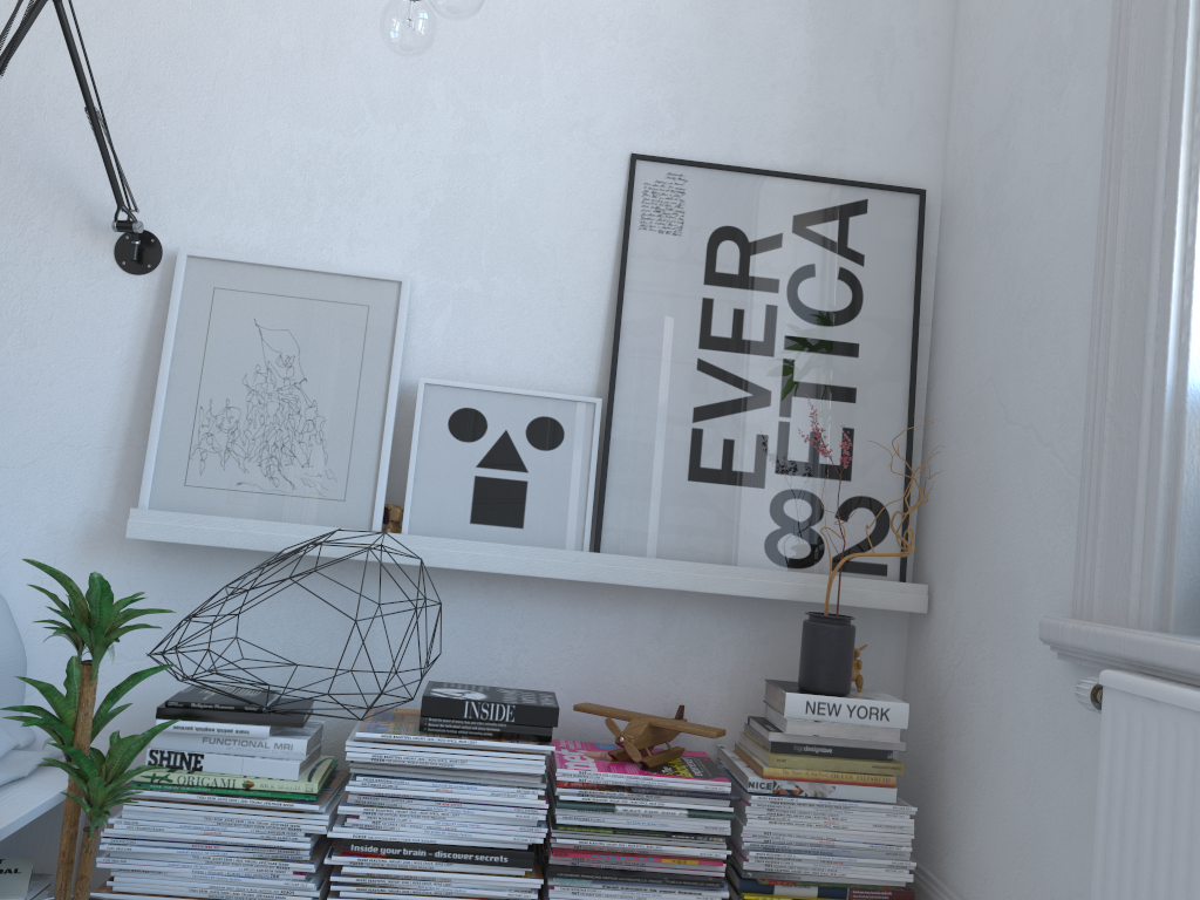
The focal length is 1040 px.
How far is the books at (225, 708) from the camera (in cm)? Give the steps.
Edge pixels: (160, 704), (311, 712)
Real size ≈ 26.7 cm
Size in the image = √((311 - 160)² + (712 - 704)²) = 151 px
Distance = focal length × real size / size in the image = 1040 × 26.7 / 151 = 183.9 cm
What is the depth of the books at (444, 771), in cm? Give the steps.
Edge pixels: (346, 762), (543, 775)
Real size ≈ 35.4 cm
Size in the image = √((543 - 346)² + (775 - 762)²) = 197 px
Distance = focal length × real size / size in the image = 1040 × 35.4 / 197 = 186.9 cm
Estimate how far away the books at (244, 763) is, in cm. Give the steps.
Edge pixels: (147, 762), (318, 759)
Real size ≈ 30.2 cm
Size in the image = √((318 - 147)² + (762 - 759)²) = 171 px
Distance = focal length × real size / size in the image = 1040 × 30.2 / 171 = 183.7 cm
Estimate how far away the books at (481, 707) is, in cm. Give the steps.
Edge pixels: (422, 698), (559, 710)
Real size ≈ 24.5 cm
Size in the image = √((559 - 422)² + (710 - 698)²) = 138 px
Distance = focal length × real size / size in the image = 1040 × 24.5 / 138 = 184.6 cm
